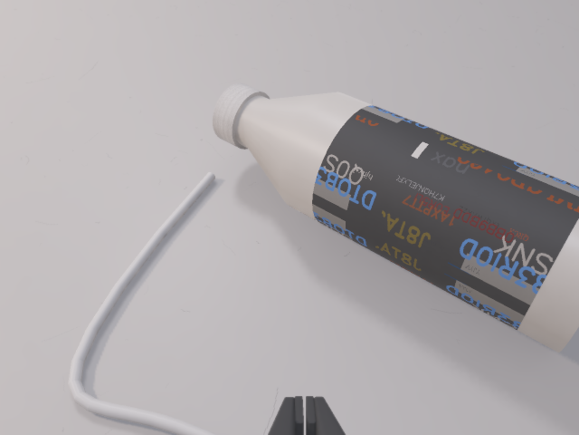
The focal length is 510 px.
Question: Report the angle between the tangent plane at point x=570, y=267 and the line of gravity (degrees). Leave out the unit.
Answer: 46

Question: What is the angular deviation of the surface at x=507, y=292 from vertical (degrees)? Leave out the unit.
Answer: 12

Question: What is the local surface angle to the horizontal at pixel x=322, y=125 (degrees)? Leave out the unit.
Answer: 23

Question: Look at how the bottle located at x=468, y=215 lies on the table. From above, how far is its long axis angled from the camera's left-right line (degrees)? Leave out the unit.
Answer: 39

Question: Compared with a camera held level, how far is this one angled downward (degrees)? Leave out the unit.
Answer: 47

